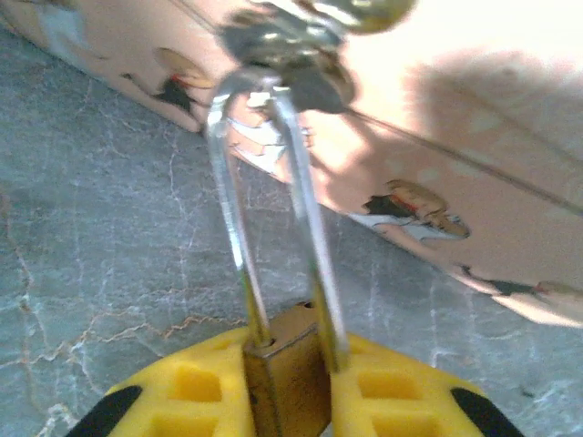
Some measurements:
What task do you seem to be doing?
I seem to be putting a padlock on a metal clasp or taking it off.
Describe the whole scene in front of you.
My yellow gripper fingers are holding a brass-coloured padlock with a long silver shackle. The shackle reaches up to a metal clasp on a pale pink object decorated with small figures. Underneath is a grey surface with thin cracks running across it.
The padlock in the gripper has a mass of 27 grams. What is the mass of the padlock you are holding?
27 grams
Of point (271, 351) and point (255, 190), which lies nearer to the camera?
Point (271, 351)
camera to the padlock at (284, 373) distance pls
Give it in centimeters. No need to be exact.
8 cm
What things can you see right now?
A padlock, yellow gripper fingers, a patterned box-like object with a metal clasp, and a cracked grey surface.
